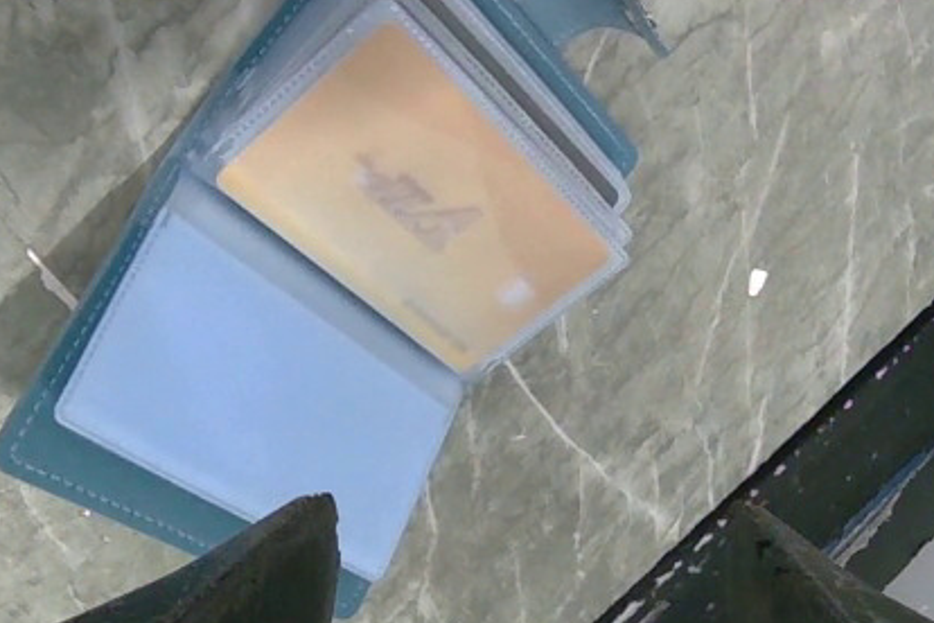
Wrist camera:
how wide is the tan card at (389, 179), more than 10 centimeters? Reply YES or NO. NO
